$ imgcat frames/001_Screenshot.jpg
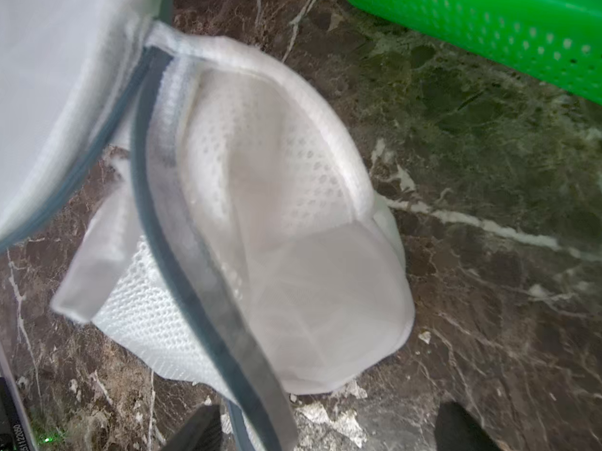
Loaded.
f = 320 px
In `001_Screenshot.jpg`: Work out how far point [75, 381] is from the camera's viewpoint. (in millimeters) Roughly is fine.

Around 346 mm.

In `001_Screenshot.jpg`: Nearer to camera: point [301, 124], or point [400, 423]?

Point [301, 124] is the nearer one.

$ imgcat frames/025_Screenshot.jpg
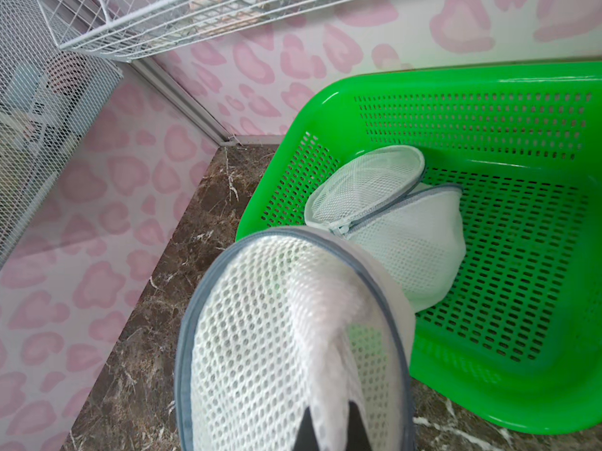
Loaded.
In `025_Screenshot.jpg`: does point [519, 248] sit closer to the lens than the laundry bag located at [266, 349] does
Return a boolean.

False

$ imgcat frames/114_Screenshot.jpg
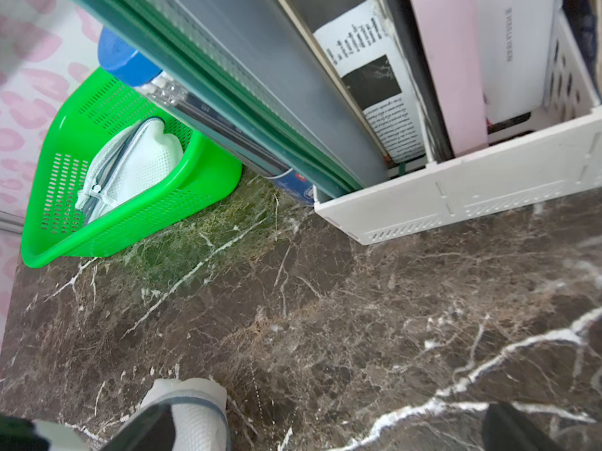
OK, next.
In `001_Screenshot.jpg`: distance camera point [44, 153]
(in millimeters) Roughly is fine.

Its depth is about 89 mm.

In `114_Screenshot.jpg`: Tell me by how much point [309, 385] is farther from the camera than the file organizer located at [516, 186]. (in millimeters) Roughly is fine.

83 mm farther.

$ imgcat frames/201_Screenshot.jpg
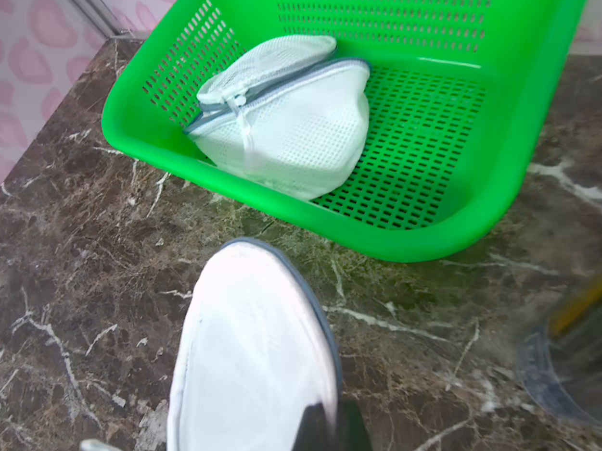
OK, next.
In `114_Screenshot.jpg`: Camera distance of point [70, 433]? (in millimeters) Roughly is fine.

174 mm.

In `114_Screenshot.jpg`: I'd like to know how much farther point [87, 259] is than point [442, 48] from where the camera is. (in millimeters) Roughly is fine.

455 mm more distance.

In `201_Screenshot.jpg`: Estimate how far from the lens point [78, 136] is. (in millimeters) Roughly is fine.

Point [78, 136] sits about 531 mm away.

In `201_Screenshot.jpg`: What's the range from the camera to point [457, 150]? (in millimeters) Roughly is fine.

Its depth is about 286 mm.

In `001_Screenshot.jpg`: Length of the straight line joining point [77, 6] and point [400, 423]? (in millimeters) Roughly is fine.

About 220 mm apart.

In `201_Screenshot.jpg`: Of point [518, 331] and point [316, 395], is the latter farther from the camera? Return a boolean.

False

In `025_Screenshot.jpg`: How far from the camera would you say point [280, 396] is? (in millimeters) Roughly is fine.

Approximately 109 mm.

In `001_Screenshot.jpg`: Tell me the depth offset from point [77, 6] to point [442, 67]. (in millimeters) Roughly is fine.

116 mm behind.

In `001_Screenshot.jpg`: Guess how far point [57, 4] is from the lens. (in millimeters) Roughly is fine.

Approximately 101 mm.

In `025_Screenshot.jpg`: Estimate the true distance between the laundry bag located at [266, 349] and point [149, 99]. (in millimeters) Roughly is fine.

Somewhere around 680 mm.

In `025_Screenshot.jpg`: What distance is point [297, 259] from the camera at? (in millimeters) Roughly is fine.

Looks like 118 mm.

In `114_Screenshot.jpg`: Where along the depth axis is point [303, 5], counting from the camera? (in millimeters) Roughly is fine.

It's roughly 166 mm from the lens.

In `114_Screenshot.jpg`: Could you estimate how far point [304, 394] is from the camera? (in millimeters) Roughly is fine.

Roughly 288 mm.

